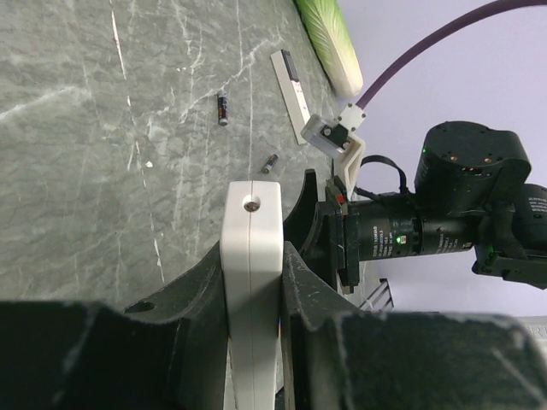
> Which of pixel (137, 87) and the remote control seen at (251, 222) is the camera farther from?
Pixel (137, 87), by depth.
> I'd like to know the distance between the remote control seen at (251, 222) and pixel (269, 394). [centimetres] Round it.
Best guess: 10 centimetres.
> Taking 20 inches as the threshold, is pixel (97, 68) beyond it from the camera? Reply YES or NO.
NO.
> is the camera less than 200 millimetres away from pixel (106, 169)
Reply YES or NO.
NO.
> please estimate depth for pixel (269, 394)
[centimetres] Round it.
Approximately 16 centimetres.
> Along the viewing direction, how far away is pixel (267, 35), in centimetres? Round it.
It's roughly 55 centimetres from the lens.
